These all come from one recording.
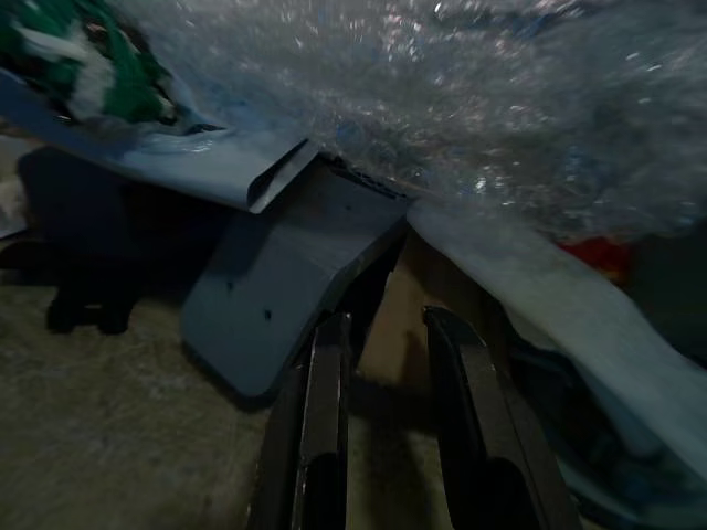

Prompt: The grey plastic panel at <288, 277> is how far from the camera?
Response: The camera is 133 mm from the grey plastic panel at <288, 277>.

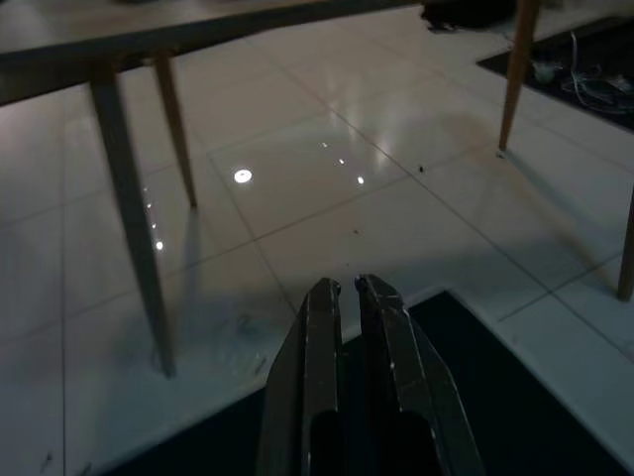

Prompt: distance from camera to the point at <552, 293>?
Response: About 1001 mm.

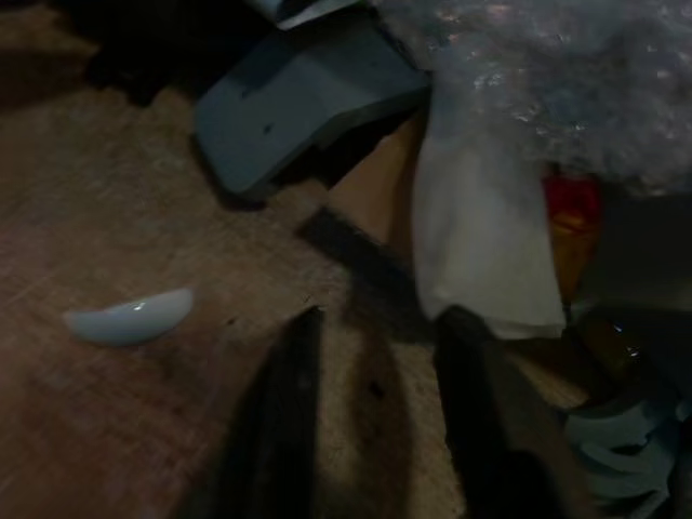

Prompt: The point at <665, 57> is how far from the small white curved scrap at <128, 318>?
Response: That's roughly 148 mm.

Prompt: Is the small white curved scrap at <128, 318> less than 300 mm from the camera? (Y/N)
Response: Y.

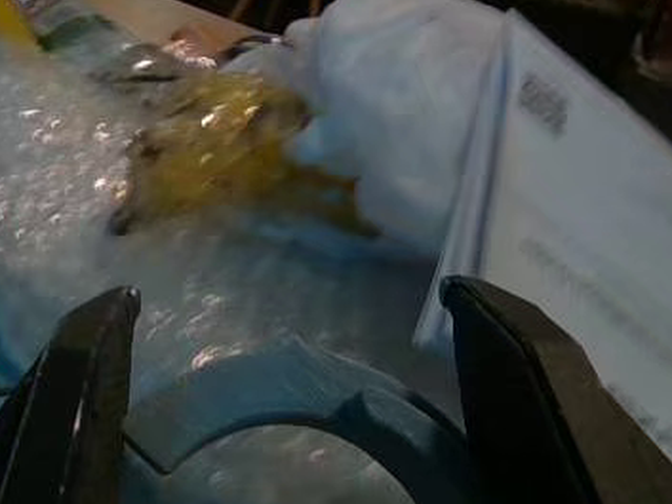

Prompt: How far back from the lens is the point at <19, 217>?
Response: 219 mm.

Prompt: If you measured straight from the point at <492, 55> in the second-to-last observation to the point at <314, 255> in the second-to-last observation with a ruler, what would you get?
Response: Just about 83 mm.

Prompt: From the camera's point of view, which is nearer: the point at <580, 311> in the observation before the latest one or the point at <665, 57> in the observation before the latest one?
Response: Pretty sure it's the point at <665, 57> in the observation before the latest one.

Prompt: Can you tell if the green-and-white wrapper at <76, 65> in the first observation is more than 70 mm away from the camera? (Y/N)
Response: Y.

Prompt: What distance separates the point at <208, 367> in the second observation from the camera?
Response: 951 mm, roughly.

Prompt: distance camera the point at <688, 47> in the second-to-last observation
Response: 87 mm or so.

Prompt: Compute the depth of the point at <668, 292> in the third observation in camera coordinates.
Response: Roughly 105 mm.

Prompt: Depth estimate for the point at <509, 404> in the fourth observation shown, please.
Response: It's 89 mm away.

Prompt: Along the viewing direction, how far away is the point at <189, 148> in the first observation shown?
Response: Its depth is about 124 mm.

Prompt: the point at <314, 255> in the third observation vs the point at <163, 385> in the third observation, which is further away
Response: the point at <314, 255> in the third observation

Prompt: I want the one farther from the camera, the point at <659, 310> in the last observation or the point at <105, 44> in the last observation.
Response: I think the point at <105, 44> in the last observation.

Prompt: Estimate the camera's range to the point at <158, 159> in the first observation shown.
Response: About 121 mm from the camera.

